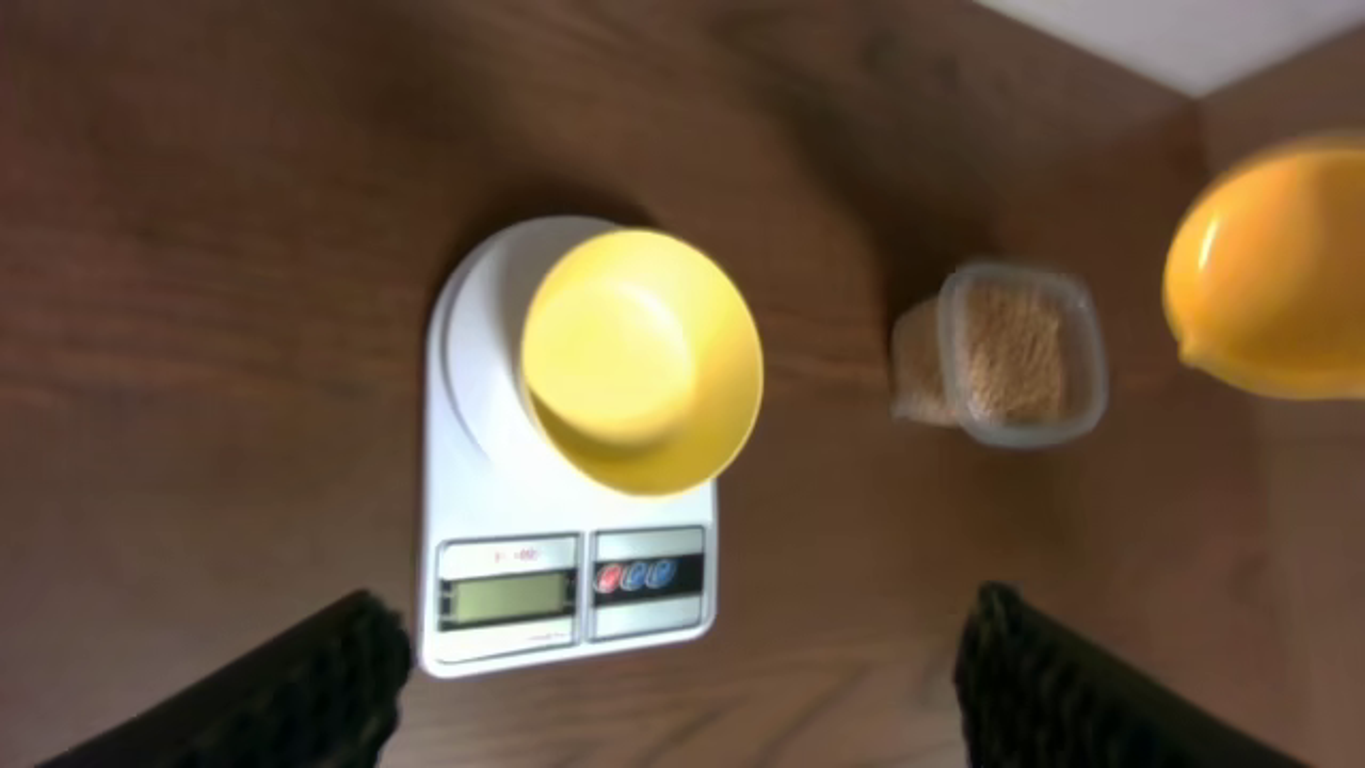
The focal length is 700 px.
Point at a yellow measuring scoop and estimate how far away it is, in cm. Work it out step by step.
Pixel: (1267, 248)
Edge pixels: (1264, 154), (1264, 393)
Apparent size = 393 - 154 = 239 px
Real size ≈ 6.7 cm
Distance = focal length × real size / apparent size = 700 × 6.7 / 239 = 19.6 cm
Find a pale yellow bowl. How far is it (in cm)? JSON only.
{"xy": [643, 353], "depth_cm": 35.3}
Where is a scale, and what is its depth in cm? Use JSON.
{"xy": [566, 564], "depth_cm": 33.9}
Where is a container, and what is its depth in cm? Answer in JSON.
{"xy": [1007, 327], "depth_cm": 49.2}
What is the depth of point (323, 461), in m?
0.309
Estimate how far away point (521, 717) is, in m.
0.337
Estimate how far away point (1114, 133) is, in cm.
72.1
